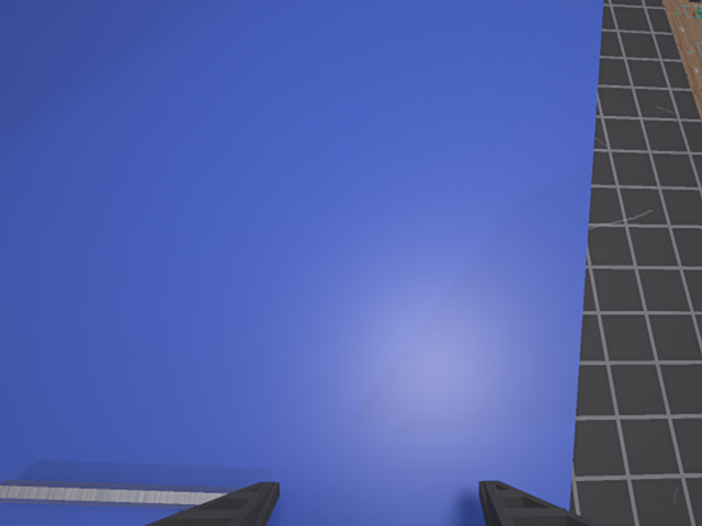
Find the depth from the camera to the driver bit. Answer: around 14.3 centimetres
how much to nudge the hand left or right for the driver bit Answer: left by 8.7 centimetres
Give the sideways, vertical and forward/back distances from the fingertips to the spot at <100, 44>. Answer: left by 14.2 centimetres; up by 16.2 centimetres; forward by 10.8 centimetres
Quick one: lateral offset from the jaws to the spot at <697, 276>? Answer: right by 13.5 centimetres
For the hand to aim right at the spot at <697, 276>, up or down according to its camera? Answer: up
